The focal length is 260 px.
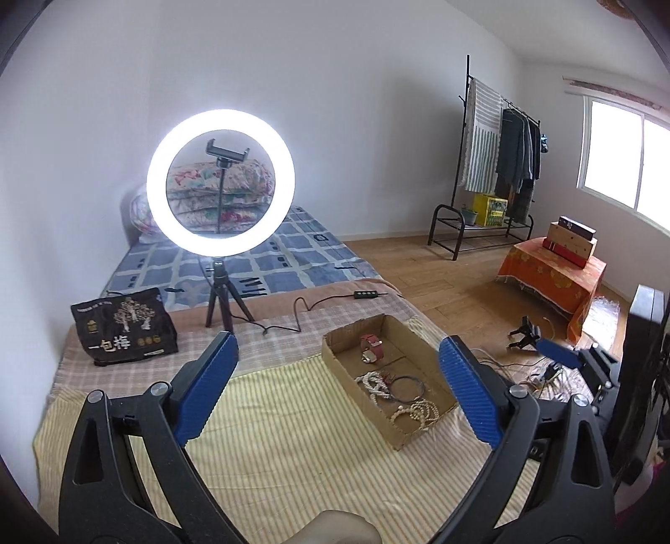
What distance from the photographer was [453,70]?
5.420 ft

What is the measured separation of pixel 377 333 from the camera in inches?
22.22

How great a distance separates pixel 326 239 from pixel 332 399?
84.8cm

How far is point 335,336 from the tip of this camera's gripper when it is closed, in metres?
0.386

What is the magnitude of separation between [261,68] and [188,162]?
0.747 m

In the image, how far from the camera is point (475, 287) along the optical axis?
149.6 cm

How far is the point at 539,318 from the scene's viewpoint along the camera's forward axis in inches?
46.74

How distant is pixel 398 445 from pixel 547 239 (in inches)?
74.43

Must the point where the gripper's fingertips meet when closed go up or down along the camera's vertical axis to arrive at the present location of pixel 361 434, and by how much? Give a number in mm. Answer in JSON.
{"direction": "down", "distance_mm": 240}

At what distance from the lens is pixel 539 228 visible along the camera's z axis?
7.773ft

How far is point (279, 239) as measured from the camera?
3.643 feet

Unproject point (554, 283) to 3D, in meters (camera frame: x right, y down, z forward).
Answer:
(1.347, 0.116, 1.166)

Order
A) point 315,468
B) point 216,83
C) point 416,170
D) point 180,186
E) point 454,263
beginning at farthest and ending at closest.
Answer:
1. point 416,170
2. point 454,263
3. point 216,83
4. point 180,186
5. point 315,468

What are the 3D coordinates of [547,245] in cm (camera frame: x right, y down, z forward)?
(155.7, -13.6, 142.3)

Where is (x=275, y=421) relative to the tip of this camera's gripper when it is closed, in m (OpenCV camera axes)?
(-0.099, 0.223, 0.228)

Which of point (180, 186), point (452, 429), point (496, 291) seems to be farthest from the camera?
point (496, 291)

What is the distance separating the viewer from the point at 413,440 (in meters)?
0.326

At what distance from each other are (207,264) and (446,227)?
2.140 meters

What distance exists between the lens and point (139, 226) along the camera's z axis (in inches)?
35.54

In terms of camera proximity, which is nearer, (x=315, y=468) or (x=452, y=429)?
(x=315, y=468)

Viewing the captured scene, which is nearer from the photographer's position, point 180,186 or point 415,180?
point 180,186

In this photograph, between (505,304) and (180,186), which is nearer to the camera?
(180,186)

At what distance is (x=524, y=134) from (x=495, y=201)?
70.1 cm

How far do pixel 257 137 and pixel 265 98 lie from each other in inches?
52.14

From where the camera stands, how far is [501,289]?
1493mm

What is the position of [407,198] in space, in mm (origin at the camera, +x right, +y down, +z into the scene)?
(602, -559, 2088)

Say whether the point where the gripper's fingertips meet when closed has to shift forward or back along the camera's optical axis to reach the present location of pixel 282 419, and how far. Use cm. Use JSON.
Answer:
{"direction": "forward", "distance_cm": 23.4}
